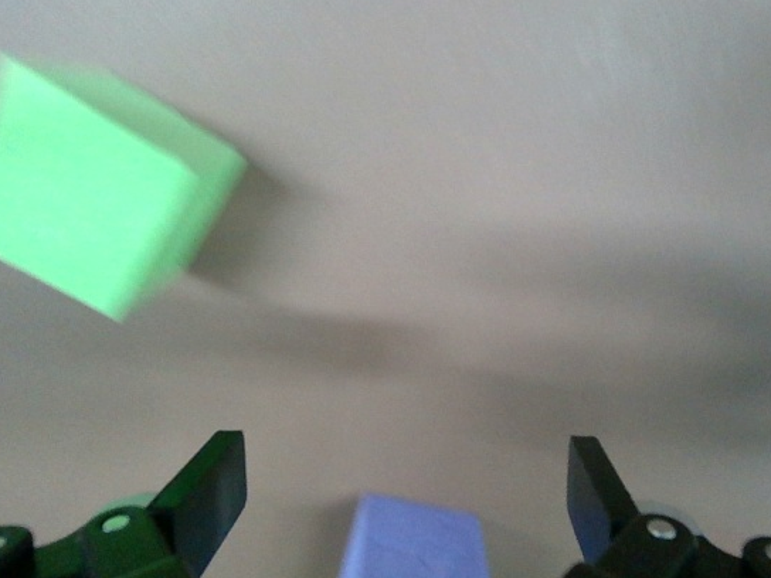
> Need the left-right offset of the green block at pixel x=108, y=189 wrt the fingertips. (in inches) Round it. Spell it out.
left: four inches
> gripper pushed 2 inches where it points... still short of the light blue block at pixel x=407, y=546?
yes
> Say the move that gets the fingers lined up with the light blue block at pixel x=407, y=546. (in inches) Round it. Spell it out.
left: zero inches / down: three inches
